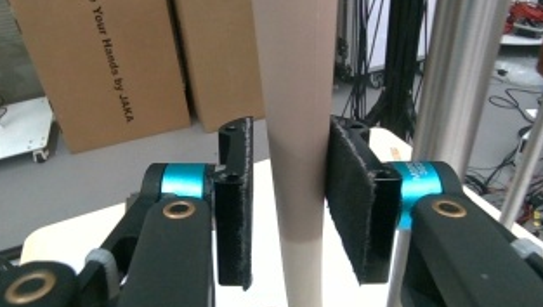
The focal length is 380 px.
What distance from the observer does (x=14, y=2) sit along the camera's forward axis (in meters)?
1.417

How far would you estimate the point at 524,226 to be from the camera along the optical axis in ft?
4.408

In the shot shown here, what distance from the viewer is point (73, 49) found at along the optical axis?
158.6cm

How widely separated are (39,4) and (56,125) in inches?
31.50

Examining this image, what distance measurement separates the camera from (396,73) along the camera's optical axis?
134.5 centimetres

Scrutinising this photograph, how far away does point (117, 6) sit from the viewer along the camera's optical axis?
5.126ft

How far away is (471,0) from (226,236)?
0.090m

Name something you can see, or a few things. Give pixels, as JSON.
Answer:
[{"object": "beige spoon", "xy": [300, 101]}]

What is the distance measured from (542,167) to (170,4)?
1697 mm

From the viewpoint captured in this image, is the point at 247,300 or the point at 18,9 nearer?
the point at 247,300

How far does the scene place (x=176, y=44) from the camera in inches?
70.63

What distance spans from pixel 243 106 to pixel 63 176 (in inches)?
36.29

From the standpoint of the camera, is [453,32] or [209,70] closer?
[453,32]

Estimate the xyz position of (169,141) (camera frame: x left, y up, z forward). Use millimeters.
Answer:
(512, 61, 1856)

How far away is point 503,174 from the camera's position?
154.8cm

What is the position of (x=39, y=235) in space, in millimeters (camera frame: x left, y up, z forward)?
(332, -117, 525)

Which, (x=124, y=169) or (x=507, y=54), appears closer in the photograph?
(x=124, y=169)

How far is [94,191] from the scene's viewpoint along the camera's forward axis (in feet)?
5.188
